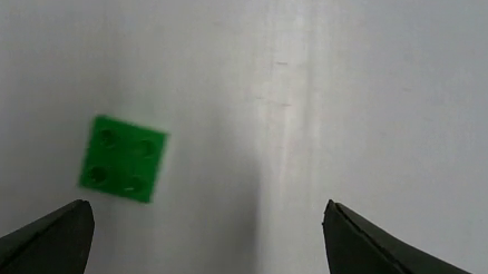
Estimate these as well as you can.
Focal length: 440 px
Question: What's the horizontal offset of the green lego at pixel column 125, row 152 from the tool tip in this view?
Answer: 0.036 m left

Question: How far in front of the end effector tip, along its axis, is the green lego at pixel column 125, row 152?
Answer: 0.037 m

